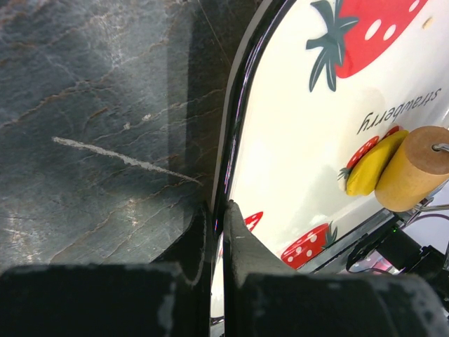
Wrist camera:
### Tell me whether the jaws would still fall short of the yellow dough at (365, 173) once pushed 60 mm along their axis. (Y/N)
Y.

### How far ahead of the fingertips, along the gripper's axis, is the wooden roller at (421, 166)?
Around 64 mm forward.

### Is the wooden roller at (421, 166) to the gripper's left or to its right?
Pretty sure it's right.

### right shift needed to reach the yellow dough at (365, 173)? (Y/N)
Y.

